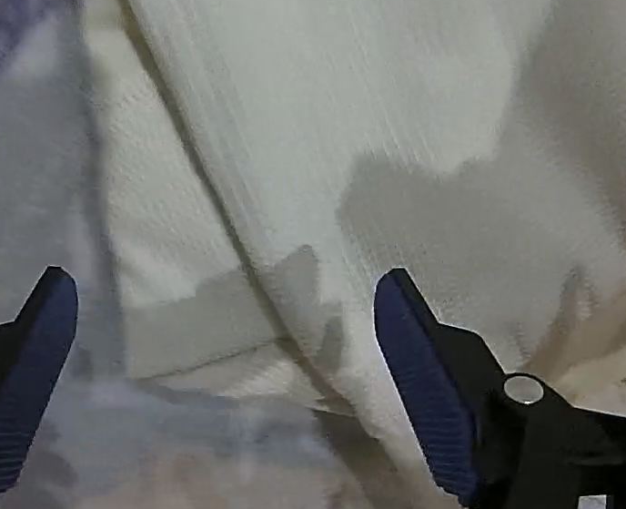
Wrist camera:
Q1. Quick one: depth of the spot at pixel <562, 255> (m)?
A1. 0.20m

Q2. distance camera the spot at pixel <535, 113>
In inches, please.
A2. 7in

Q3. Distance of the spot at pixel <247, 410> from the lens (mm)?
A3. 257mm

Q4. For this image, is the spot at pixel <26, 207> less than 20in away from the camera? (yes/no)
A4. yes

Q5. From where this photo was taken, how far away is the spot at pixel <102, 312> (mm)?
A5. 231mm

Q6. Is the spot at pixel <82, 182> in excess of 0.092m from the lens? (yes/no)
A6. yes

